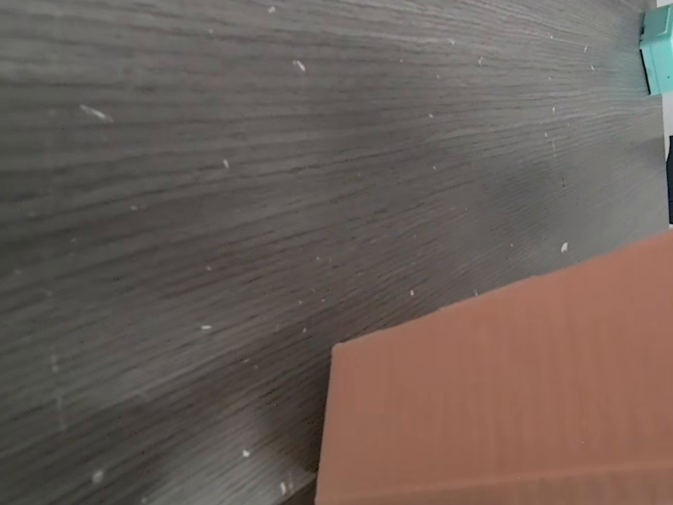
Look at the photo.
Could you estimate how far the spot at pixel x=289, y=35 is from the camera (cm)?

15.0

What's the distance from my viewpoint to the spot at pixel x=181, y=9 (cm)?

12.6

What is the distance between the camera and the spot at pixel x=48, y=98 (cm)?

10.5

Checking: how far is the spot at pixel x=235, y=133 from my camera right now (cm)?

13.5

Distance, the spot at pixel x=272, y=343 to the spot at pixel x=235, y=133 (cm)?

5.3

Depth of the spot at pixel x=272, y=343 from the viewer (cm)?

13.8

